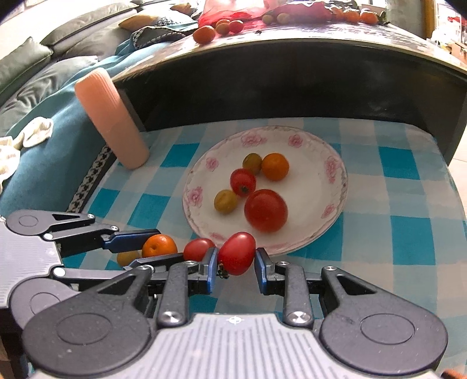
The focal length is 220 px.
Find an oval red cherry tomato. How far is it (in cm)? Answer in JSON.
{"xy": [237, 253], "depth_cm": 13.7}
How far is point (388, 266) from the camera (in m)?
0.166
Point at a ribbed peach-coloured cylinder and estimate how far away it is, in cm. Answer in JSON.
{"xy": [112, 119], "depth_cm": 27.6}
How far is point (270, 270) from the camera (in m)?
0.104
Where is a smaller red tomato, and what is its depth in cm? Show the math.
Position in the image: (243, 181)
Edge pixels: (233, 191), (252, 173)
Span in the image = √((252 − 233)² + (191 − 173)²) = 26 px
Physical span ≈ 2.9 cm
Depth = focal length × physical span / span in the image = 220 × 2.9 / 26 = 24.5 cm
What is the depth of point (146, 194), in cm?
31.3
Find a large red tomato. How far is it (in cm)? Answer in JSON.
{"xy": [266, 210], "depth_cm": 19.7}
